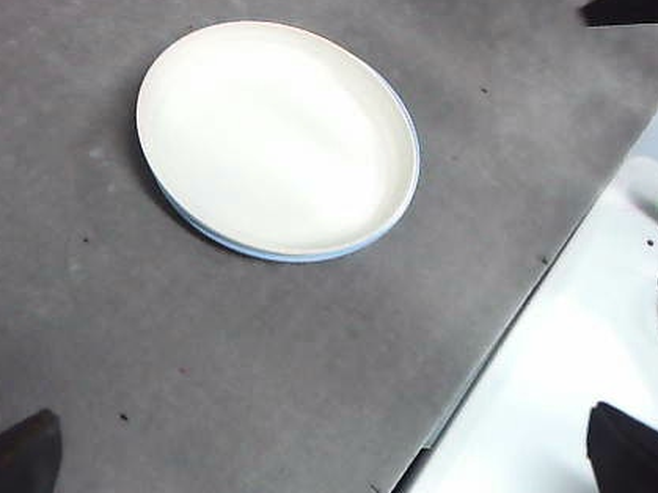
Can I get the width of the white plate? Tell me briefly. I'd estimate 21.1 cm.
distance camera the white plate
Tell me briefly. I'd estimate 53.9 cm.
